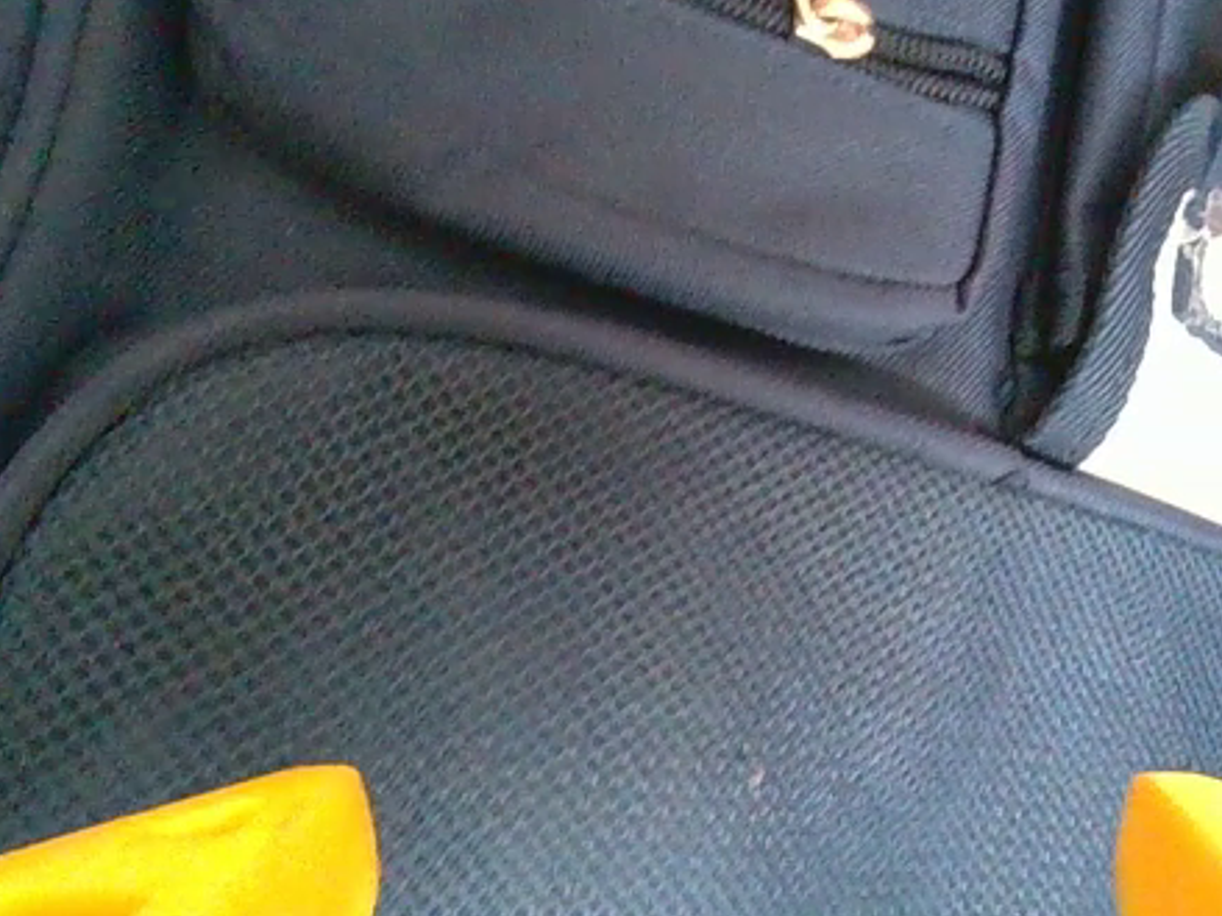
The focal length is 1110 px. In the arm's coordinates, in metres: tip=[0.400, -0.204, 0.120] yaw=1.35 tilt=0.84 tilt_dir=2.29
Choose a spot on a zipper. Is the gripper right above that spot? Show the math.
Zipper: pixel (808, 9)
Going straight down, the gripper lands at: (573, 775)
Offset right in the image ≈ 0.031 m
Offset up in the image ≈ 0.101 m
Image right, in the arm's axes = (cos(yaw), sin(yaw)) = (cos(1.35), sin(1.35)) = (0.219, 0.976)
Image up, in the arm's axes = (-sin(yaw), cos(yaw)) = (-0.976, 0.219)
Move = offset right × image right + offset up × image up = 0.031 × (0.219, 0.976) + 0.101 × (-0.976, 0.219) = (-0.092, 0.052) m
Goal = tip + move = (0.400, -0.204) + (-0.092, 0.052) = (0.308, -0.152) m
Length of the move = √((-0.092)² + 0.052²) = 0.106 m
Lined up (within 0.02 m)? 0.106 ≥ 0.02, so no
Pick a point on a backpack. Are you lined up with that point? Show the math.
Backpack: pixel (733, 318)
Going straight down, the gripper lands at: (573, 775)
Offset right in the image ≈ 0.023 m
Offset up in the image ≈ 0.056 m
Image right, in the arm's axes = (cos(yaw), sin(yaw)) = (cos(1.35), sin(1.35)) = (0.219, 0.976)
Image up, in the arm's axes = (-sin(yaw), cos(yaw)) = (-0.976, 0.219)
Move = offset right × image right + offset up × image up = 0.023 × (0.219, 0.976) + 0.056 × (-0.976, 0.219) = (-0.050, 0.035) m
Goal = tip + move = (0.400, -0.204) + (-0.050, 0.035) = (0.350, -0.169) m
Length of the move = √((-0.050)² + 0.035²) = 0.061 m
Lined up (within 0.02 m)? 0.061 ≥ 0.02, so no
